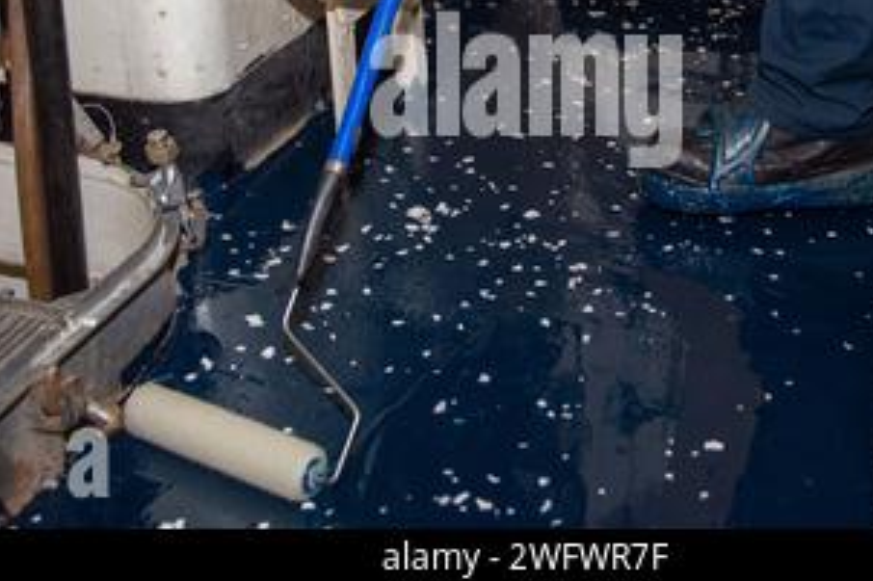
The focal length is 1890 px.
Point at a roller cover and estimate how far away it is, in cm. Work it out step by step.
Pixel: (226, 443)
Opposite edges: (125, 406), (322, 481)
Size in pixels = √((322 − 125)² + (481 − 406)²) = 211 px
Physical size ≈ 20.8 cm
Depth = focal length × physical size ÷ size in pixels = 1890 × 20.8 ÷ 211 = 186.3 cm
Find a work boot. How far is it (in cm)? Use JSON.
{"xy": [770, 169], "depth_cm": 231.6}
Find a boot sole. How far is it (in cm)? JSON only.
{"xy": [779, 195], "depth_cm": 232.2}
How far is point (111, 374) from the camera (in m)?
1.979
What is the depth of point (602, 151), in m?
2.476
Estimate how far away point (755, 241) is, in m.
2.285
